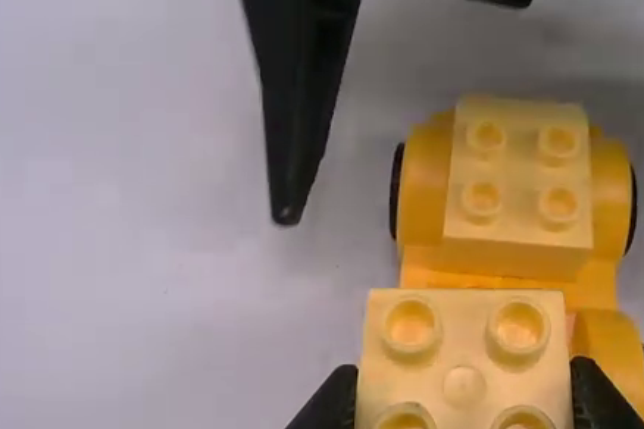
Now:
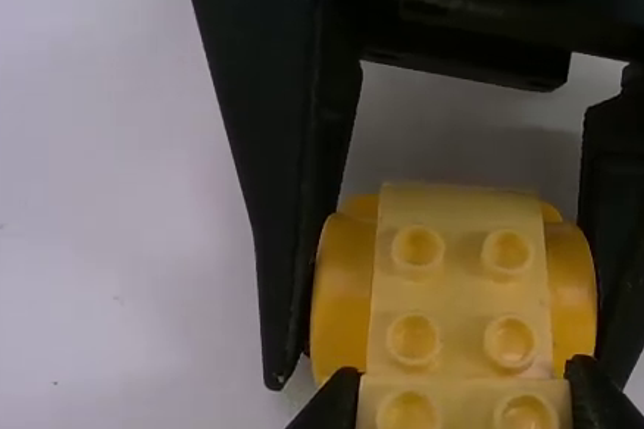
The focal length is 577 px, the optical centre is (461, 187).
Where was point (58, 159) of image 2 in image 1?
[160, 107]
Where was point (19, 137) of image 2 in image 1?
[128, 90]
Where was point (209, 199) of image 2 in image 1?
hidden
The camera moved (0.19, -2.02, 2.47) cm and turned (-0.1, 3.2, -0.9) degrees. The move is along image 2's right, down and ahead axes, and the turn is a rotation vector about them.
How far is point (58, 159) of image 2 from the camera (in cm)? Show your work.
In image 1: (160, 107)
Lens distortion: small
Without the rotation = (160, 107) rotated by (0.1, -3.2, 0.9) degrees = (119, 98)
Parallax in x = 119 − 58 = 61 px
Pixels from centre = 119 − 461 = -342 px
Depth = (focal length × move right − pixels from centre × move ahead) / parallax = (577 × 0.19 − (-342) × 2.47) / 61 = (109.63 − (-844.74)) / 61 = 954.37 / 61 = 15.6 cm
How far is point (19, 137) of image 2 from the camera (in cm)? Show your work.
In image 1: (128, 90)
Lens distortion: small
Without the rotation = (128, 90) rotated by (0.1, -3.2, 0.9) degrees = (85, 80)
Parallax in x = 85 − 19 = 66 px
Pixels from centre = 85 − 461 = -376 px
Depth = (focal length × move right − pixels from centre × move ahead) / parallax = (577 × 0.19 − (-376) × 2.47) / 66 = (109.63 − (-928.72)) / 66 = 1038.35 / 66 = 15.7 cm
